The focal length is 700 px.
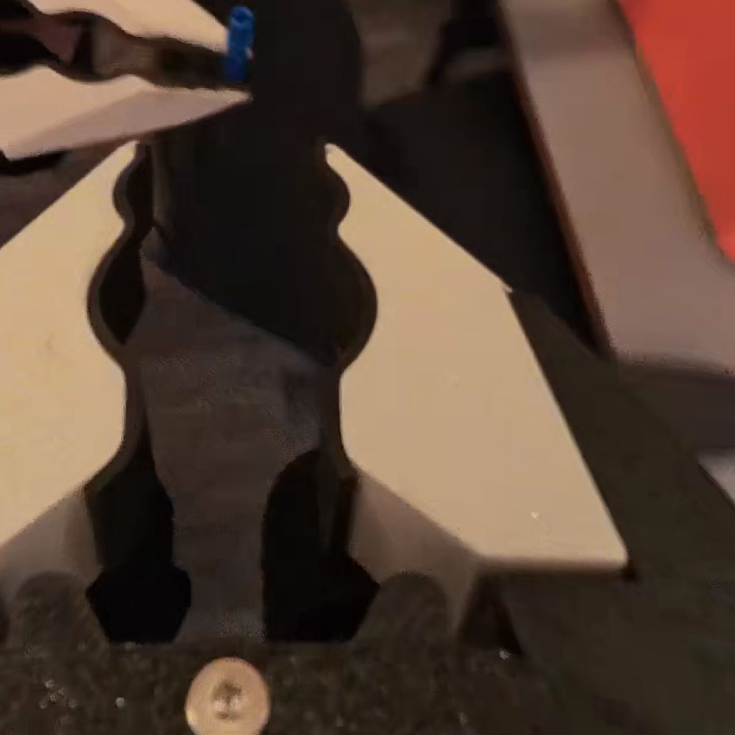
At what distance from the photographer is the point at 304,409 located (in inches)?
56.94

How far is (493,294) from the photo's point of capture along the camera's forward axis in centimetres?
9.8

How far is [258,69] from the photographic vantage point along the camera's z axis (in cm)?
53.2

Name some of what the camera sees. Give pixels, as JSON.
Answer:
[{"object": "pin", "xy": [237, 43]}]

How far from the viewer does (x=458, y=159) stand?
3.117ft

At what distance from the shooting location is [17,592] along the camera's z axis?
6.3 cm

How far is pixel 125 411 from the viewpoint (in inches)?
2.98

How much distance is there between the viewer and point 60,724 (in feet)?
0.169
